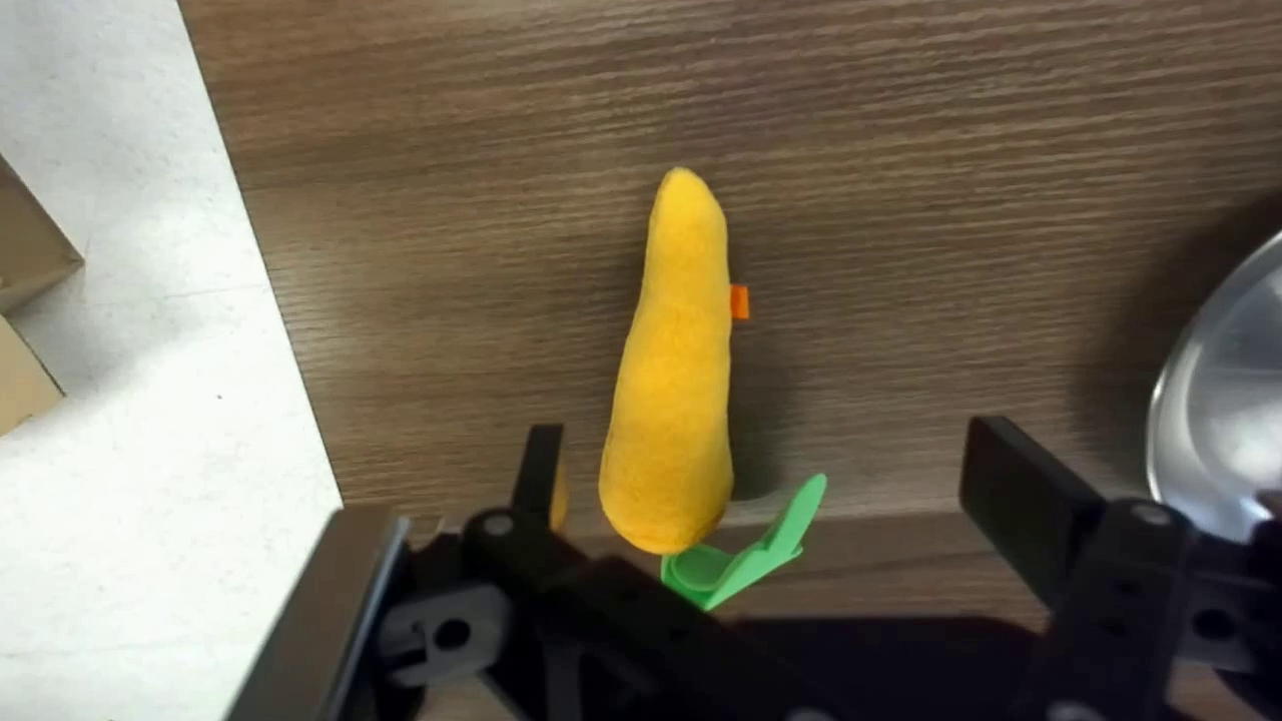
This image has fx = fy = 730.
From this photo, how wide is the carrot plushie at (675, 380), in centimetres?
roughly 3.0 centimetres
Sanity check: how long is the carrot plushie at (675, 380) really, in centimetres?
roughly 9.7 centimetres
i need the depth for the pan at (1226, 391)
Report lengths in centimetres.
roughly 21.2 centimetres
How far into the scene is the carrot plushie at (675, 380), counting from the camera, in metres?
roughly 0.191 metres
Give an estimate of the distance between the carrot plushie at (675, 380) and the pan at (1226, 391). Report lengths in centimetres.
roughly 16.1 centimetres
